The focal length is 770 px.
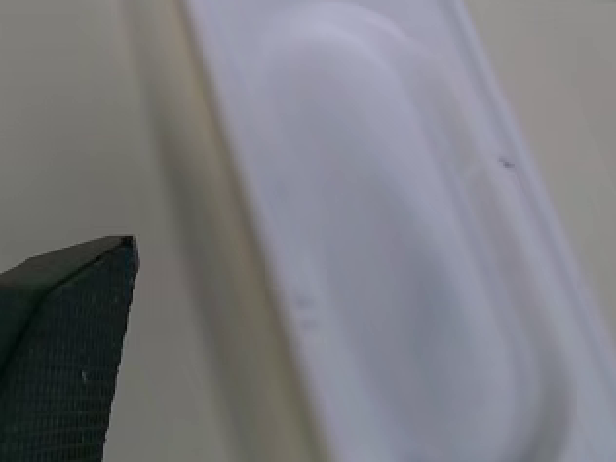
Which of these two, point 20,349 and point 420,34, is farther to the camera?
point 420,34

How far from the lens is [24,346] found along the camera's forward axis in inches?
2.69

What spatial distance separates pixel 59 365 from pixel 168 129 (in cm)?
10.9

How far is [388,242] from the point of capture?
0.626 ft

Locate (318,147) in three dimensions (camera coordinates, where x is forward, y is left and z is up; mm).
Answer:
(194, -3, 21)

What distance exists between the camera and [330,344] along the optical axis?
6.74 inches

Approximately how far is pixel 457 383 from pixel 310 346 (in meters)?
0.039

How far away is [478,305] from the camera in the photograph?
196mm

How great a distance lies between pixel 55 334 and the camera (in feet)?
0.246

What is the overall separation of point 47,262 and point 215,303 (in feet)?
0.249

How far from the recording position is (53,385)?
74 mm

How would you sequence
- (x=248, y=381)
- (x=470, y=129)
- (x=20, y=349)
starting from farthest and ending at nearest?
(x=470, y=129) > (x=248, y=381) > (x=20, y=349)

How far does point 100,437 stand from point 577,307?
155 millimetres

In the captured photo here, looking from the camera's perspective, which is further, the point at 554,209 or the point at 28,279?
the point at 554,209

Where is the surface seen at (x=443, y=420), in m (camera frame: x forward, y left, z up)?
(0.177, -0.031, -0.043)

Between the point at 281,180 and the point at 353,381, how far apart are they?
50 mm

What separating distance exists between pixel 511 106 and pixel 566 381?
0.277ft

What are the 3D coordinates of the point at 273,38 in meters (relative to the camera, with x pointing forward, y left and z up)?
(0.203, 0.009, 0.051)

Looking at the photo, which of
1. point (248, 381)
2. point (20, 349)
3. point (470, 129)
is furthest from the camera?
point (470, 129)

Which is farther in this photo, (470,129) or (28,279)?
(470,129)

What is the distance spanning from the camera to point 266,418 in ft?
0.517

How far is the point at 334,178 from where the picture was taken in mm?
192

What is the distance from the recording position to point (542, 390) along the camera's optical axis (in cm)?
19.3
